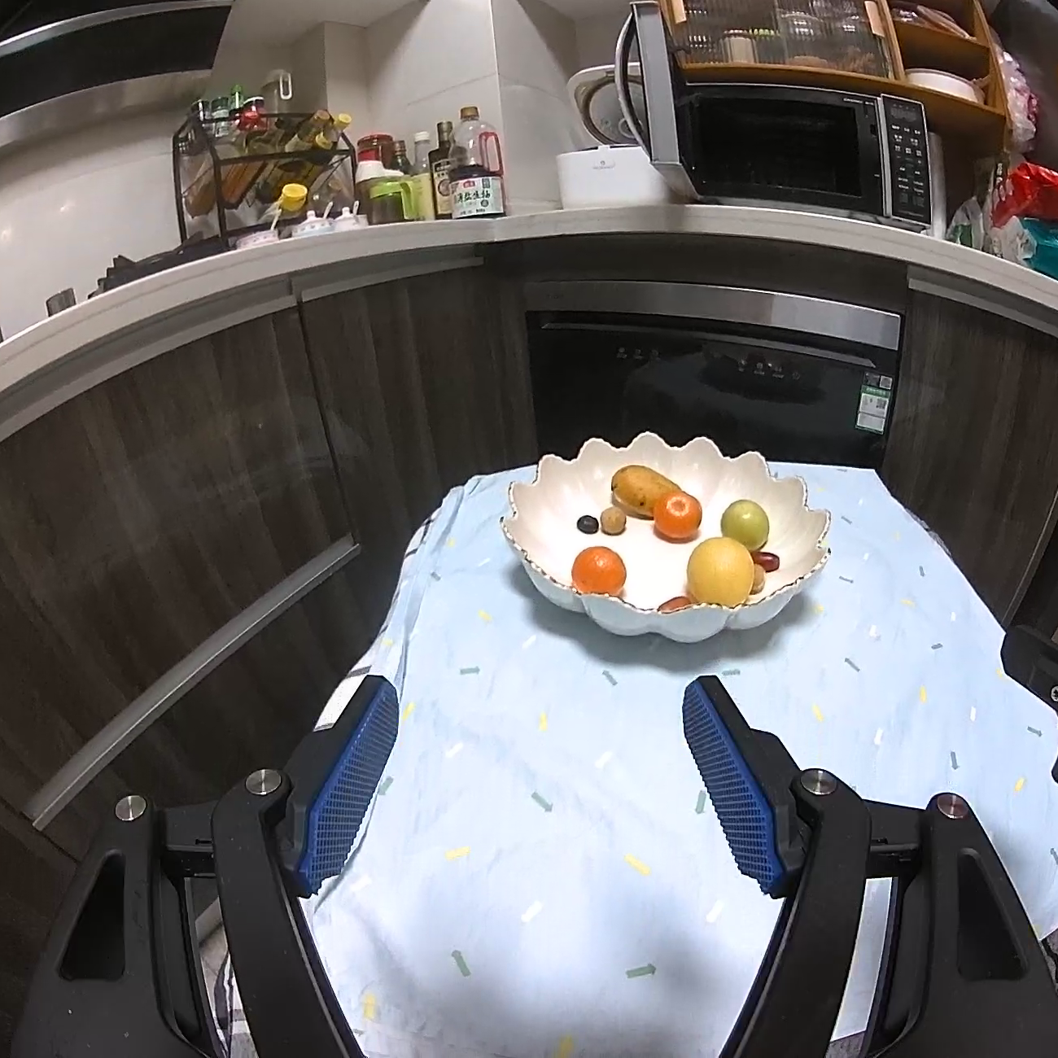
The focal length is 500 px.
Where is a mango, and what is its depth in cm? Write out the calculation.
Position in the image: (643, 488)
Edges: (627, 514), (654, 471)
Span in the image = √((654 − 627)² + (514 − 471)²) = 51 px
Real span ≈ 5.2 cm
Depth = focal length × real span / span in the image = 500 × 5.2 / 51 = 51.0 cm
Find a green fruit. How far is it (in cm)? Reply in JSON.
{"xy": [745, 524], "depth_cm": 42.4}
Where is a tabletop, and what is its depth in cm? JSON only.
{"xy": [546, 814], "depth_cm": 26.0}
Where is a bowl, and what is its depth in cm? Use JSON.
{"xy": [790, 521], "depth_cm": 42.2}
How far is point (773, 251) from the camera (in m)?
0.517
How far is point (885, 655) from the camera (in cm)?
32.2
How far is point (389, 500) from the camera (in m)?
0.682
